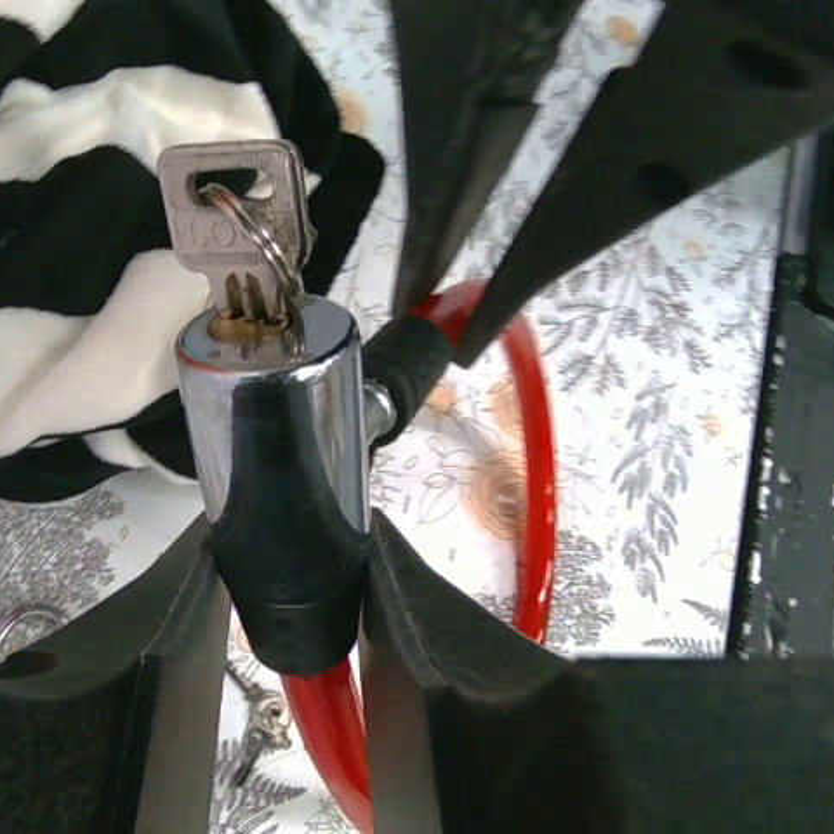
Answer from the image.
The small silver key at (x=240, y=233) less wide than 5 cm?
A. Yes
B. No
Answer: A.
